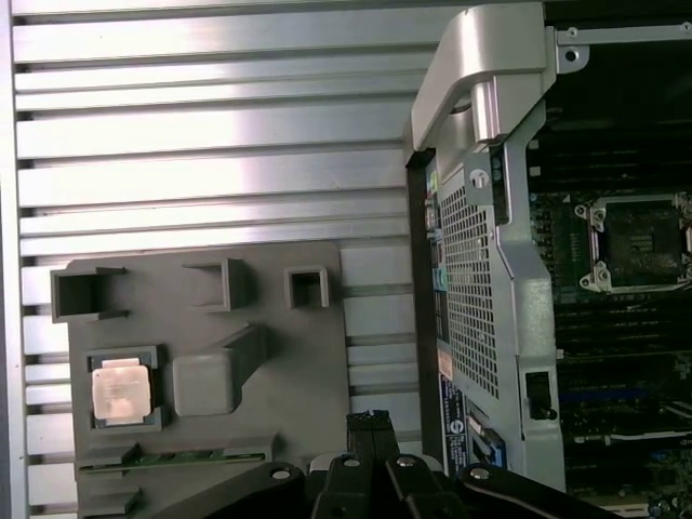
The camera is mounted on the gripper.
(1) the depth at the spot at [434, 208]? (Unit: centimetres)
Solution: 31.5 centimeters
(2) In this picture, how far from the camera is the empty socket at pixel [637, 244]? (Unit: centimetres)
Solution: 32.9 centimeters
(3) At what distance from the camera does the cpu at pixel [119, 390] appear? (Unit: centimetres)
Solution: 32.1 centimeters
